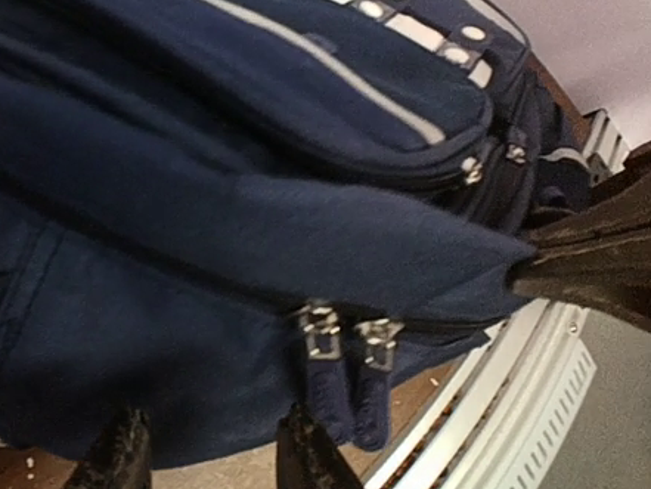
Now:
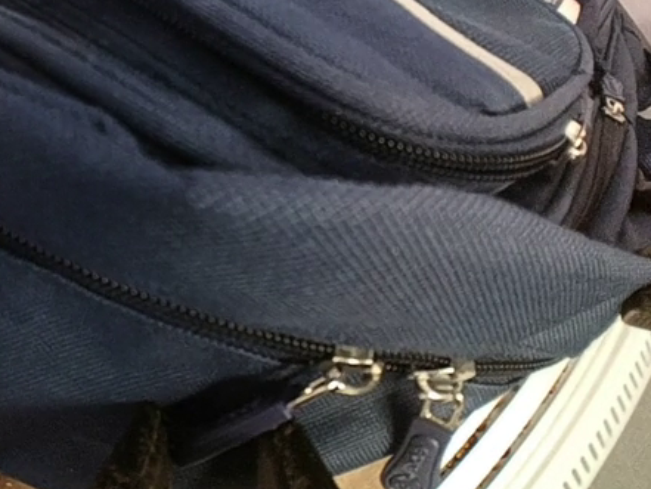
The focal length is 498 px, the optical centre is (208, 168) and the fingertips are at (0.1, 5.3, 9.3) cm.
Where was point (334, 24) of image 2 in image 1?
[298, 90]
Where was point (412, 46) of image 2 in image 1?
[350, 107]
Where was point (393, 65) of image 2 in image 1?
[338, 119]
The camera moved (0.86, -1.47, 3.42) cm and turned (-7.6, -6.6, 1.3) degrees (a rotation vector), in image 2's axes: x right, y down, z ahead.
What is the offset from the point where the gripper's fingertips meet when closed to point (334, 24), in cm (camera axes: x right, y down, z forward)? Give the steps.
Match in image 1: (298, 90)
Lens distortion: too large to triangulate
Estimated depth ≈ 9.2 cm
Right of the camera ≈ 2.4 cm
Down from the camera ≈ -2.8 cm
Offset = (right, down, depth) − fingertips = (2.4, -2.8, 9.2) − (0.1, 5.3, 9.3) = (2.3, -8.1, -0.1) cm
Between the fingers? no
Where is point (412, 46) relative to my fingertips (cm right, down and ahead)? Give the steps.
Match in image 1: (350, 107)
Lens distortion: too large to triangulate
Estimated depth ≈ 8.8 cm
Right of the camera ≈ 3.9 cm
Down from the camera ≈ -2.3 cm
Offset = (right, down, depth) − fingertips = (3.9, -2.3, 8.8) − (0.1, 5.3, 9.3) = (3.8, -7.6, -0.5) cm
Between the fingers? no
